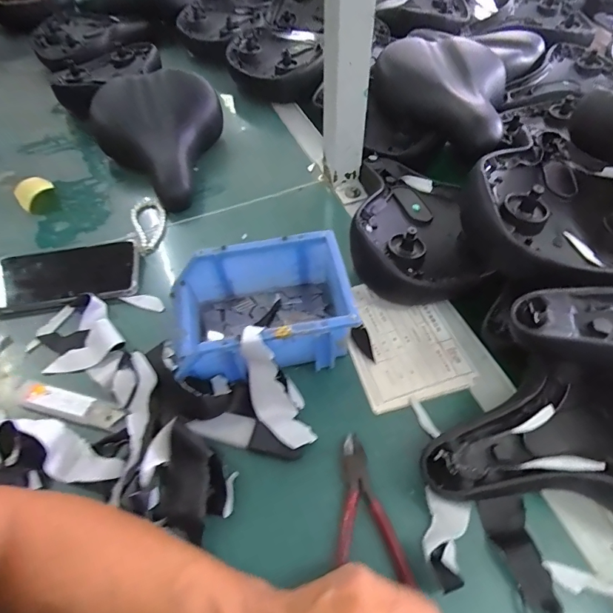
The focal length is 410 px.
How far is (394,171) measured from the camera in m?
0.556

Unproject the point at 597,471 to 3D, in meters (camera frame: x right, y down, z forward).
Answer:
(0.210, 0.119, 0.299)

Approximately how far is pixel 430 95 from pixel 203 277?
38.9cm

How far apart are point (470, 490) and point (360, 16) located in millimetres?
450

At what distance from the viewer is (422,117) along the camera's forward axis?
57.0 centimetres

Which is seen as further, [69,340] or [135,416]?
[69,340]

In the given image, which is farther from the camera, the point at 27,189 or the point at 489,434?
the point at 27,189

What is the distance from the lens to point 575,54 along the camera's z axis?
739 mm

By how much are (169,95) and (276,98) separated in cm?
18.6

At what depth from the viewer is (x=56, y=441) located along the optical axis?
37.4cm

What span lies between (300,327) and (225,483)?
14.4cm

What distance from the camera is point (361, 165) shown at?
1.888 feet

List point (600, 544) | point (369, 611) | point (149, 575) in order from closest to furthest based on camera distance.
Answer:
point (369, 611)
point (149, 575)
point (600, 544)

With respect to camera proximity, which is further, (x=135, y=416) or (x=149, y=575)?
(x=135, y=416)

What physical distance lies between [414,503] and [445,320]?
0.631 ft

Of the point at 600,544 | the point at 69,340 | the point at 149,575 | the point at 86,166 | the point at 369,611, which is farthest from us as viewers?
the point at 86,166

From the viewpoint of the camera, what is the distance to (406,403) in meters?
0.393

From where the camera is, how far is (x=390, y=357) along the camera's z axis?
424mm

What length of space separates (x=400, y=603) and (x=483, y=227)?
0.322 meters

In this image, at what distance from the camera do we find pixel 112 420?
1.279 feet

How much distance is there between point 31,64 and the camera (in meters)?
0.871

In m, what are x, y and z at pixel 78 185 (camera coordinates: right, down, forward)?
(-0.343, -0.182, 0.622)

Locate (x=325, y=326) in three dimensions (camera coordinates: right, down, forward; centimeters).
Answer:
(1.6, 1.7, 35.8)
